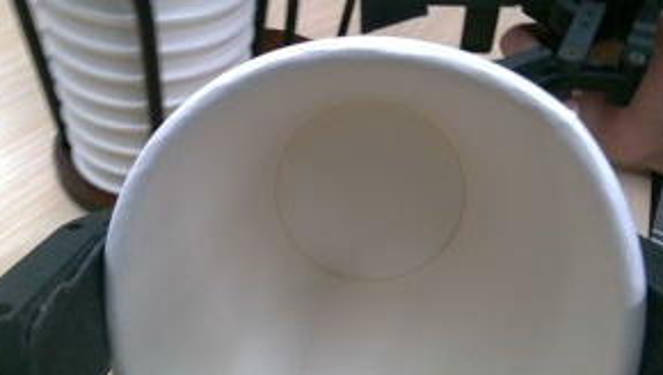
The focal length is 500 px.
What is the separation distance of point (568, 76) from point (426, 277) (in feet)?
0.444

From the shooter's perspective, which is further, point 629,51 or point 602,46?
point 602,46

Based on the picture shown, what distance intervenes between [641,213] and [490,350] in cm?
27.2

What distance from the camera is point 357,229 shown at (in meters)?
0.121

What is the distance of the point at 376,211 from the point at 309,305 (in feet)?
0.088

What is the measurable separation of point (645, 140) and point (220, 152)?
276mm

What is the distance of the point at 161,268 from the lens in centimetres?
8.2

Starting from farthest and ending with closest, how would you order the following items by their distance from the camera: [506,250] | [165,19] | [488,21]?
1. [488,21]
2. [165,19]
3. [506,250]

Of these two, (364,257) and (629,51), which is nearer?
(364,257)

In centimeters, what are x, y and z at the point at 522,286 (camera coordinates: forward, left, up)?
(9.0, -3.3, -1.8)

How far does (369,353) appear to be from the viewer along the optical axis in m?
0.105

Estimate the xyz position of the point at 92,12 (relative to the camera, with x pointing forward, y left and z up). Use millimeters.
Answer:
(165, 82, 60)

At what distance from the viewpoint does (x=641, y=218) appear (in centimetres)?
31.2

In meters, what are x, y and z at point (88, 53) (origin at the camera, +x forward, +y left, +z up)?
(0.179, 0.091, 0.050)

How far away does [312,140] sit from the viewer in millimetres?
111

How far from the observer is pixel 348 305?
0.390 feet

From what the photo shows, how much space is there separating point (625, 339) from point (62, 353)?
0.252ft

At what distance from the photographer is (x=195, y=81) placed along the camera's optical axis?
0.196 meters

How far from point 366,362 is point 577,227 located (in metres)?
0.049

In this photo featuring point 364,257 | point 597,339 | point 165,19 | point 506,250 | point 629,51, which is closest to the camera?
point 597,339

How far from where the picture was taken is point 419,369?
0.098 meters

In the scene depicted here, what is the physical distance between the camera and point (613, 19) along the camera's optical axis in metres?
0.235
